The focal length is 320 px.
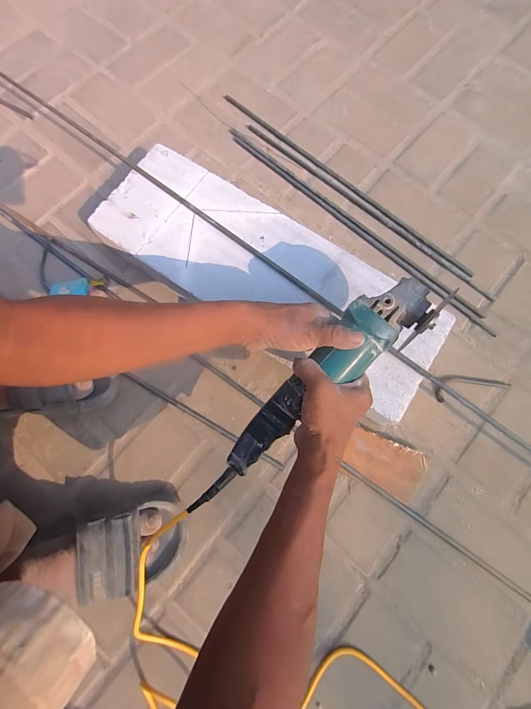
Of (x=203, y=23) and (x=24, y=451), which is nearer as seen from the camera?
(x=24, y=451)

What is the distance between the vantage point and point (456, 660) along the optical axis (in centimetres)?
44.2

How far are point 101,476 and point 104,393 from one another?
0.423 feet

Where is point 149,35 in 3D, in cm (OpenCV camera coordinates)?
(-25.9, -71.4, 71.2)

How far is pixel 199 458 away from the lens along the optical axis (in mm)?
519

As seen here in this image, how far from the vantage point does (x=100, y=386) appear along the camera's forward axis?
509mm

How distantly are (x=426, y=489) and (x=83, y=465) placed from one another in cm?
54.4

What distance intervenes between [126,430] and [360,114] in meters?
0.78

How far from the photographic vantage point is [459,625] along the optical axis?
451mm

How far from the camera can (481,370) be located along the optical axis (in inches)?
21.15

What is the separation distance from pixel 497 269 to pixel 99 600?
0.81 m

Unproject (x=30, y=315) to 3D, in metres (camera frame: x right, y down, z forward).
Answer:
(-0.216, -0.036, 0.296)

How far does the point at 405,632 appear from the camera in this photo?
451 mm

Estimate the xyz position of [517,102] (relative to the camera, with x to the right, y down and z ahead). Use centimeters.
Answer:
(52.4, -52.1, 64.4)

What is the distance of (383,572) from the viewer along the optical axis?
47.4cm

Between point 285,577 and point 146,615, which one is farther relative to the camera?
point 146,615

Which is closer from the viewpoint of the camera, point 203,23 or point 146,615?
point 146,615

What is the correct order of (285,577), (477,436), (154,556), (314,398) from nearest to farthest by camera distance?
(285,577), (314,398), (154,556), (477,436)

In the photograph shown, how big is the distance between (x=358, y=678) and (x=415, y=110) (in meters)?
1.01

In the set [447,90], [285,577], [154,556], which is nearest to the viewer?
[285,577]

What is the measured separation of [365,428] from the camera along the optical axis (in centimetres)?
51.5

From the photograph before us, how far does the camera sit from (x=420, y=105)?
66.3 centimetres

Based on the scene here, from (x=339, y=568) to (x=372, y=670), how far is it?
129mm
